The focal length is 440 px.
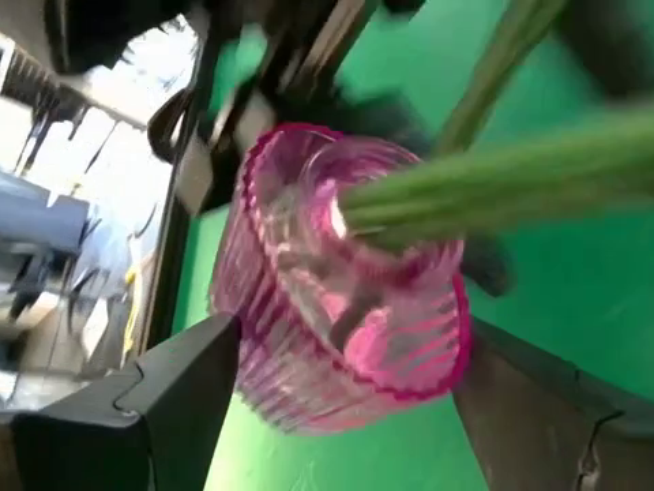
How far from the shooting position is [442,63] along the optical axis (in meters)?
0.202

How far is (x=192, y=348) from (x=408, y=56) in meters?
0.194

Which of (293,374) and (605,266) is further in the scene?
(605,266)

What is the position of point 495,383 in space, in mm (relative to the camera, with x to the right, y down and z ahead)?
(32, 26, 85)

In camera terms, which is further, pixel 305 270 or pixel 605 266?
pixel 605 266

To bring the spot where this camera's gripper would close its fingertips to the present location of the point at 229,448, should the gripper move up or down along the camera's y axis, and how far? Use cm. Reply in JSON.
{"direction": "down", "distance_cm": 8.7}

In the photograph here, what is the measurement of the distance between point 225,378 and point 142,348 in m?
0.271

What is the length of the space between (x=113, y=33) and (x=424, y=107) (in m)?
0.147

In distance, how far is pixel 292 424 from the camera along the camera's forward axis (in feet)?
0.353

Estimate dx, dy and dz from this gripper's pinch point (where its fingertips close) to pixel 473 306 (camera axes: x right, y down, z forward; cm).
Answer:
(4.5, 0.0, 4.2)

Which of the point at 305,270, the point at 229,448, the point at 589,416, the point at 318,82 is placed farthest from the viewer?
the point at 229,448

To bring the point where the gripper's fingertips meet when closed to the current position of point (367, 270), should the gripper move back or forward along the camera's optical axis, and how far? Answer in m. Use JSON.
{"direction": "back", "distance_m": 0.021}

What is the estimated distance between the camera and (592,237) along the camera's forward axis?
0.131 meters

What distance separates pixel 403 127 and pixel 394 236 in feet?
0.154

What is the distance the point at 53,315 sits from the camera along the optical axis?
3753mm

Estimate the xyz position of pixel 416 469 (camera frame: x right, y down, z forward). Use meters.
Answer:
(0.030, 0.075, 0.147)

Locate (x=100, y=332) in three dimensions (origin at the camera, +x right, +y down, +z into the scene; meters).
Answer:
(-1.482, 0.565, 2.792)

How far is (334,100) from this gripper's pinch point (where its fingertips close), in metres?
0.058

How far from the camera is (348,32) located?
113mm

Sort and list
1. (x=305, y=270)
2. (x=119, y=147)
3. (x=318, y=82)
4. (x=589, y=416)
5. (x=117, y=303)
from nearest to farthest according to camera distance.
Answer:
(x=589, y=416)
(x=305, y=270)
(x=318, y=82)
(x=117, y=303)
(x=119, y=147)

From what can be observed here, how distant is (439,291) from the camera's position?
94mm

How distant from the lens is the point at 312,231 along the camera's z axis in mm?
89

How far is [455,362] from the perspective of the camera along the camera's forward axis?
90 millimetres

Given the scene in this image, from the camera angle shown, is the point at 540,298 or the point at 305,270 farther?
the point at 540,298

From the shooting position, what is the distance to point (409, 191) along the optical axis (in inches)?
3.08

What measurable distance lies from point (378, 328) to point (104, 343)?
10.210ft

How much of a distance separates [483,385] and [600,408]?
0.093ft
